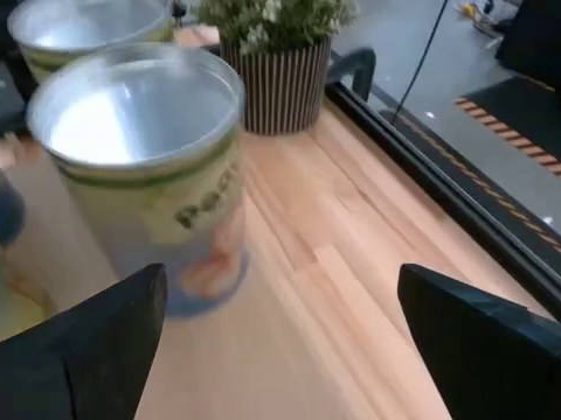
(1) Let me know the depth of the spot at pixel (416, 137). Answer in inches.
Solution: 74.4 in
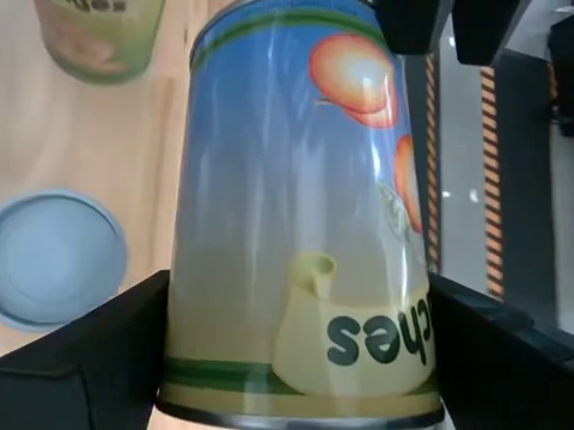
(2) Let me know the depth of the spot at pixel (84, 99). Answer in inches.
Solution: 9.2 in
